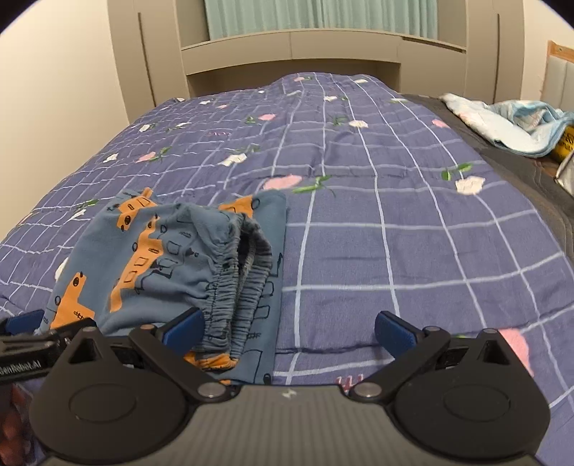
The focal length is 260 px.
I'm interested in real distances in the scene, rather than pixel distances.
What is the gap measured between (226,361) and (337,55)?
1681 millimetres

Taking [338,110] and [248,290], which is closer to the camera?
[248,290]

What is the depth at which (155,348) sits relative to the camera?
0.236ft

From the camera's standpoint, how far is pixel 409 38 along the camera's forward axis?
1.118 metres

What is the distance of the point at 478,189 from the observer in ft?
0.890

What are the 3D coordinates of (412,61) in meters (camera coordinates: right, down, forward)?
(0.752, -1.156, 1.205)

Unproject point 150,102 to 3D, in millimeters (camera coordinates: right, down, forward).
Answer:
(-976, -1029, 1472)

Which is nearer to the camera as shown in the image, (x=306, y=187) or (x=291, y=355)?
(x=291, y=355)

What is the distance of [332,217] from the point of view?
9.41 inches

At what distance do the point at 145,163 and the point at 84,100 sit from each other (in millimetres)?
1406

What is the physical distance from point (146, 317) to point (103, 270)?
83 mm

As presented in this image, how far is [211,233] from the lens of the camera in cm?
18.3

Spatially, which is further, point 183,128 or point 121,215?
point 183,128

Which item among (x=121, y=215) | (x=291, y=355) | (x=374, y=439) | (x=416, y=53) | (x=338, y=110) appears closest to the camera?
(x=374, y=439)

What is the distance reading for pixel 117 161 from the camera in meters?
0.506

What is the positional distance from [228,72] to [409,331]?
1930 mm

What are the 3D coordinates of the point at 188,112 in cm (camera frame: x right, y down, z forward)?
(-34.2, -46.4, 77.5)

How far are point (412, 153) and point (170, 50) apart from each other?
171.9 centimetres

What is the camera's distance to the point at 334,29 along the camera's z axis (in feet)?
3.765

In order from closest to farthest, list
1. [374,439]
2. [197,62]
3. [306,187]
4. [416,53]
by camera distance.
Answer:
[374,439]
[306,187]
[416,53]
[197,62]

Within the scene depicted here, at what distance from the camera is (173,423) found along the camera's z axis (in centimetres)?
4.2

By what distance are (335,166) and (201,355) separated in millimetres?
275

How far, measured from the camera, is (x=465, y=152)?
331mm
